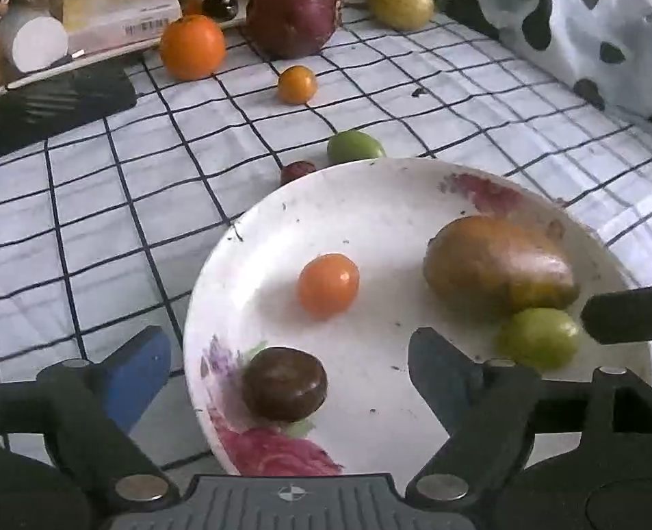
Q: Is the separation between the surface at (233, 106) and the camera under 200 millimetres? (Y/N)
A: N
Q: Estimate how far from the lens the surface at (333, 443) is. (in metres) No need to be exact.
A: 0.19 metres
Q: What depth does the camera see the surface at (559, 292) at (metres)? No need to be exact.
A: 0.22 metres
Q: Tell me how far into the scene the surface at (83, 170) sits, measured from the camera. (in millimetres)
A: 299 millimetres
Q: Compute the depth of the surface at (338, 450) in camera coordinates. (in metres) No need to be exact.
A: 0.19 metres
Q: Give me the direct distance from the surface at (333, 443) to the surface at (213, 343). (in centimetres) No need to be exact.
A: 6 centimetres
